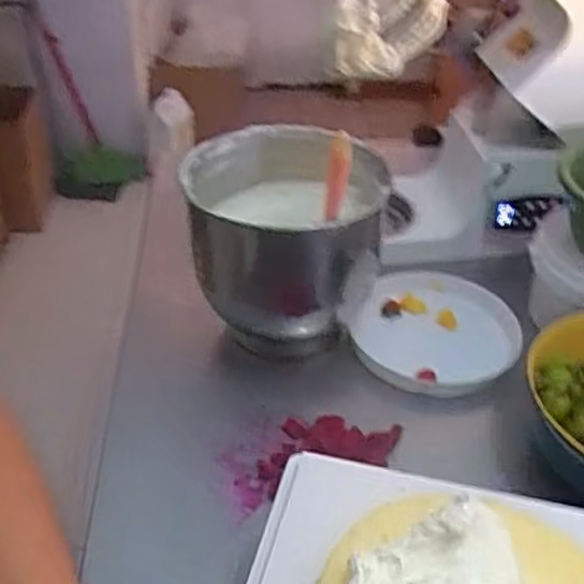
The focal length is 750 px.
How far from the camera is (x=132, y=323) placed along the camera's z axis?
41.95 inches

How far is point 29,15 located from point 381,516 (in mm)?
1903

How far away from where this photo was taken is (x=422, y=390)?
849 millimetres

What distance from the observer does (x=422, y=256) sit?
3.398 ft

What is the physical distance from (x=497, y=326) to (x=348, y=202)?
0.774ft

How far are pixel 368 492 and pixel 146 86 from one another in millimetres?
1903

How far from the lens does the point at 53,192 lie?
2262 mm

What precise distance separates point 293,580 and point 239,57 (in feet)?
6.46

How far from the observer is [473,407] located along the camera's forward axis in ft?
2.74

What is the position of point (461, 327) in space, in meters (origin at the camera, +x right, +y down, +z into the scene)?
(0.207, 0.044, 0.913)

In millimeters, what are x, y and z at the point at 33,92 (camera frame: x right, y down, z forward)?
(-722, -556, 2123)

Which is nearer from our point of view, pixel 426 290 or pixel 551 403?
pixel 551 403

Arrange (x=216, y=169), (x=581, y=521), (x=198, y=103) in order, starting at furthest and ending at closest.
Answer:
(x=198, y=103) → (x=216, y=169) → (x=581, y=521)

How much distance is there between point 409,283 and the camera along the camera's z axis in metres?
0.96

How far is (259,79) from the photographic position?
2576 millimetres

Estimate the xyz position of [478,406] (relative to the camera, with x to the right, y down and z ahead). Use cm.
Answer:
(20.9, 12.8, 83.4)

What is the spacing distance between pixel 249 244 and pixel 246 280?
0.221 ft

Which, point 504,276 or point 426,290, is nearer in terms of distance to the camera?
point 426,290

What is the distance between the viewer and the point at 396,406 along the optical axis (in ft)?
2.85

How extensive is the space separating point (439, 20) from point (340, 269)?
0.32 meters

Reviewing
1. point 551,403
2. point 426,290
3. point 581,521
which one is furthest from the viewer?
point 426,290

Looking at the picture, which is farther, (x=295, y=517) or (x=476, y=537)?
(x=295, y=517)

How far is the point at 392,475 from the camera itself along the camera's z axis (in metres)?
0.56
